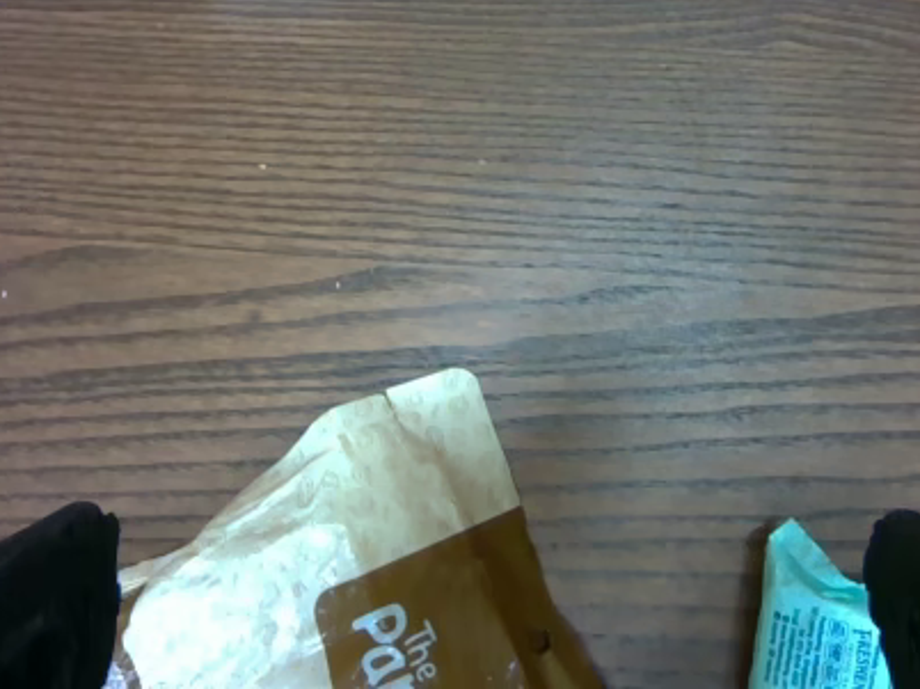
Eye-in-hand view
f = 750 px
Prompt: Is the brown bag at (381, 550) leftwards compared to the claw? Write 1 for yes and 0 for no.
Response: 1

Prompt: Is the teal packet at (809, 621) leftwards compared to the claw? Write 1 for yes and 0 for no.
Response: 0

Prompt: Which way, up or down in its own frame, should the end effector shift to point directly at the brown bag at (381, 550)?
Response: It's down in the gripper's frame.

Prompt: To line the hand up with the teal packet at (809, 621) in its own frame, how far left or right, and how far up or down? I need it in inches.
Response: You'd move 2.8in to the right and 3.2in down.

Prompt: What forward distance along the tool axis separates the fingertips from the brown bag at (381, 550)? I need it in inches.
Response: Roughly 2.9in ahead of the tips.

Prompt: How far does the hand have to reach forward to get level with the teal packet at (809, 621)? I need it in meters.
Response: Approximately 0.057m.

